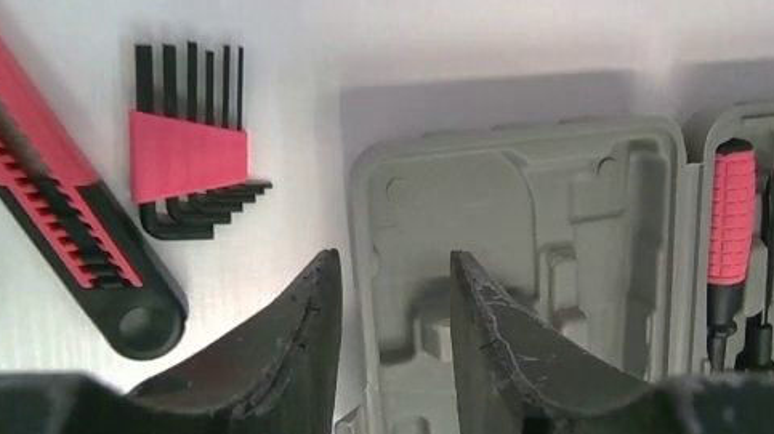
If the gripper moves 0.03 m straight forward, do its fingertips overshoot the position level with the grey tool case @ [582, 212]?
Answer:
no
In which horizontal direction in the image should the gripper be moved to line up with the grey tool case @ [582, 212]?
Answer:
right
